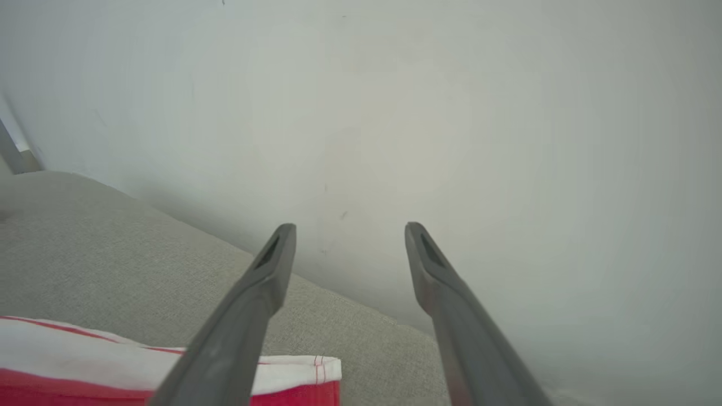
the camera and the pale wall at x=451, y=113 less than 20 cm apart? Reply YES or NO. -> NO.
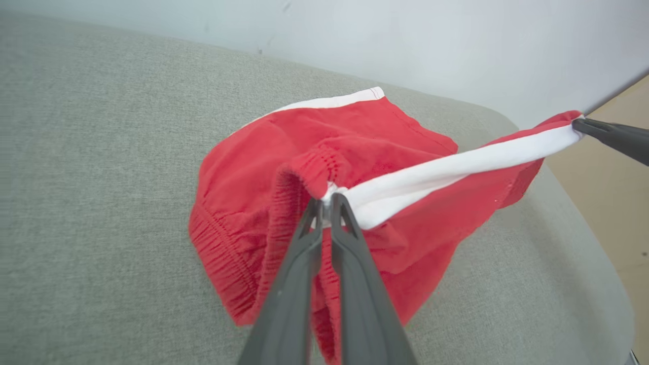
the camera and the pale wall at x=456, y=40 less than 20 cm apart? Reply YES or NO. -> NO.
